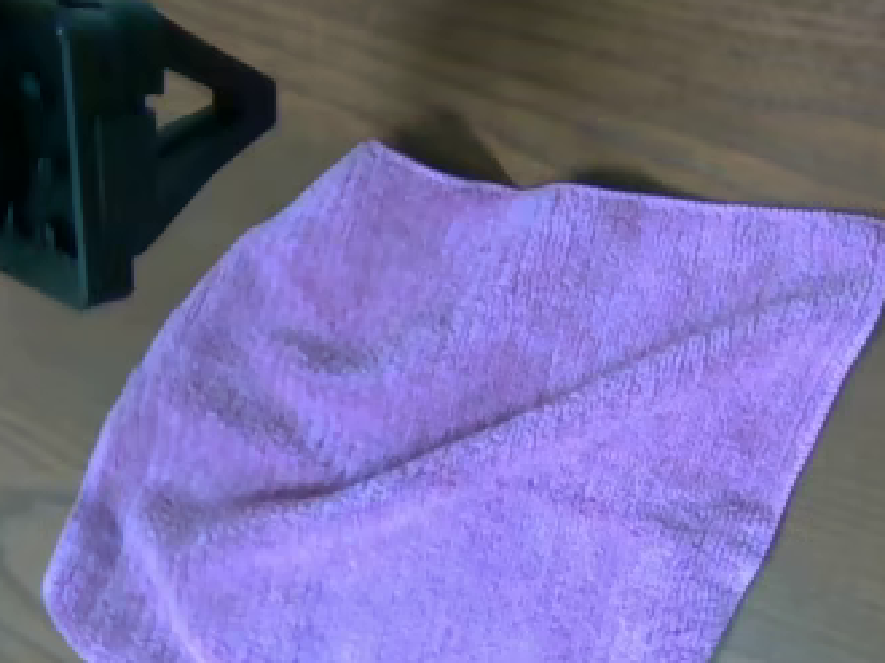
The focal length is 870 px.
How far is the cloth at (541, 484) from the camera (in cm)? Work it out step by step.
Actual size ~ 27.4 cm
Edge pixels: (175, 312), (745, 581)
Apparent size = sqrt((745 - 175)**2 + (581 - 312)**2) = 630 px
Distance = focal length * actual size / apparent size = 870 * 27.4 / 630 = 37.8 cm
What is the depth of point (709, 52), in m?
0.336
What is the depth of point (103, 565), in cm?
40.1
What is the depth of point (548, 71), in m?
0.353
